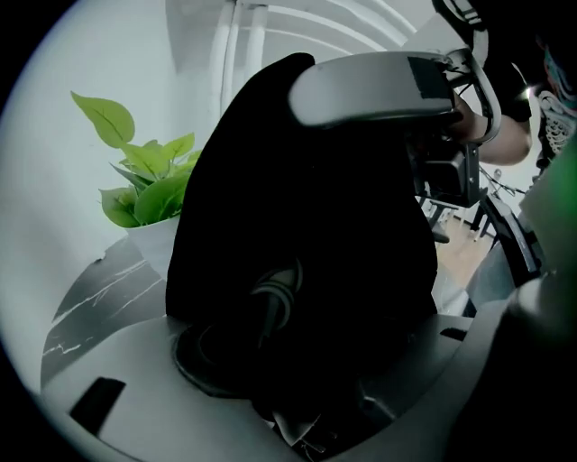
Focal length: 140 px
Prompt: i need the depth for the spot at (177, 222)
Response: ~4.2 in.

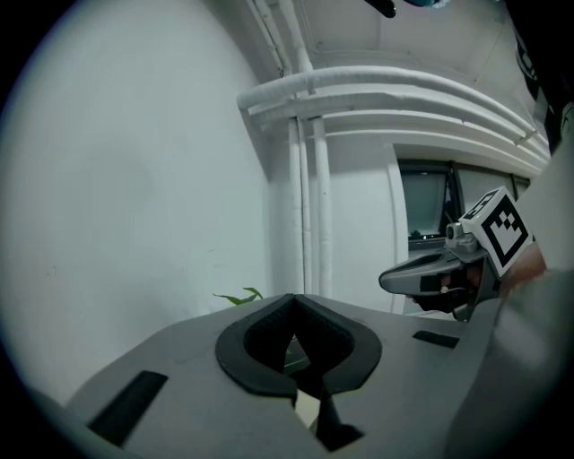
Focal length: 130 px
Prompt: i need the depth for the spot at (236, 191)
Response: ~30.1 in.

